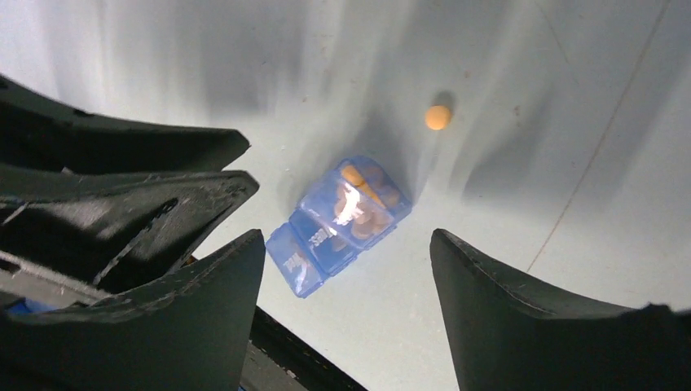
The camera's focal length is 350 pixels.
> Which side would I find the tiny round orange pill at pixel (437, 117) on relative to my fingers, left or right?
right
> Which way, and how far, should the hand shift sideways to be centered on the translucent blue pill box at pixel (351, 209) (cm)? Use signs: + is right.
+0.2
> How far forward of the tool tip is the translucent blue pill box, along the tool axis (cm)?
1.6
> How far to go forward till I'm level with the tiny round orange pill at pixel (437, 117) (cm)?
4.0
